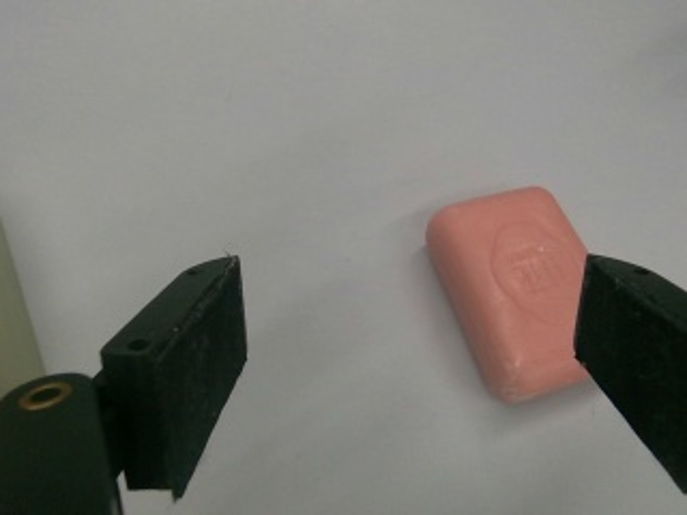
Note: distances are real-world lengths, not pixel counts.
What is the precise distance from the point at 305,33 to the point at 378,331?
183 mm

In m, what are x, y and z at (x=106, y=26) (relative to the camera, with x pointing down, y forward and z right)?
(-0.130, 0.266, -0.133)

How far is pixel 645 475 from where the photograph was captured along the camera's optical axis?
0.525 feet

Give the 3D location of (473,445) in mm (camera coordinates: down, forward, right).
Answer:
(67, 164, 46)

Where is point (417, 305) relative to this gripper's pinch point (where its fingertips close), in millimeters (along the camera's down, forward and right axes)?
(12, 77, 16)

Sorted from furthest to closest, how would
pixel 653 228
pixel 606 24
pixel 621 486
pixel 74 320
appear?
1. pixel 606 24
2. pixel 653 228
3. pixel 74 320
4. pixel 621 486

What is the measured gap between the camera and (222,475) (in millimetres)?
159

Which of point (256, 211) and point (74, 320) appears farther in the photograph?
point (256, 211)

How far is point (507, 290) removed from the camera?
0.163m

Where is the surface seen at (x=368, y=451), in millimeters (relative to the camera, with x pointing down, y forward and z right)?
(68, 163, 9)

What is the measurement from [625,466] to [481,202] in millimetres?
109

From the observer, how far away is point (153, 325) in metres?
0.073

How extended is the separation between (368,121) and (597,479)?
0.184 meters

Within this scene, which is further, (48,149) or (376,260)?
(48,149)

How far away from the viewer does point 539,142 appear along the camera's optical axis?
23.3 centimetres

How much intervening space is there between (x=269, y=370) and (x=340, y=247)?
59 mm

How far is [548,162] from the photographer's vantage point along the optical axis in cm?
22.7

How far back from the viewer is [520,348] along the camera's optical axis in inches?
6.05

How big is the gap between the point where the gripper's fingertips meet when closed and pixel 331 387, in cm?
7.5

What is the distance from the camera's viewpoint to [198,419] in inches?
3.02

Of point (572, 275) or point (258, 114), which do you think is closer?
point (572, 275)

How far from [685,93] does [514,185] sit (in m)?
0.130

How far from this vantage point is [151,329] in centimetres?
7.2

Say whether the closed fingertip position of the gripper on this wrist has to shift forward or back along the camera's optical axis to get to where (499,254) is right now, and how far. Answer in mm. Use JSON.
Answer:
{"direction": "forward", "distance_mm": 58}

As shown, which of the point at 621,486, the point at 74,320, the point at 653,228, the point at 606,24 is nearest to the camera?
the point at 621,486

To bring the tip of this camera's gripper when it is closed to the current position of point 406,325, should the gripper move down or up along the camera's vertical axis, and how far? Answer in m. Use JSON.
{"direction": "down", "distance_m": 0.019}

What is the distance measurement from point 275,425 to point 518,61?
0.233m
